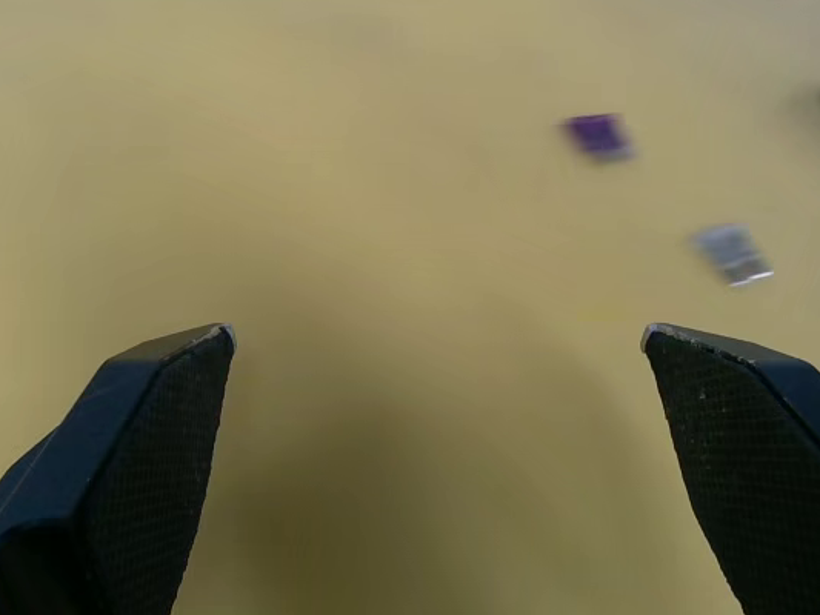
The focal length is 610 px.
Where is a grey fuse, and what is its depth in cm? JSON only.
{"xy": [733, 251], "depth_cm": 17.1}
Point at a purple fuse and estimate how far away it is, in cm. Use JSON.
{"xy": [596, 136], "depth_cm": 18.8}
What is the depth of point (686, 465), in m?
0.09
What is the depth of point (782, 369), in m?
0.07
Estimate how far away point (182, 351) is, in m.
0.08
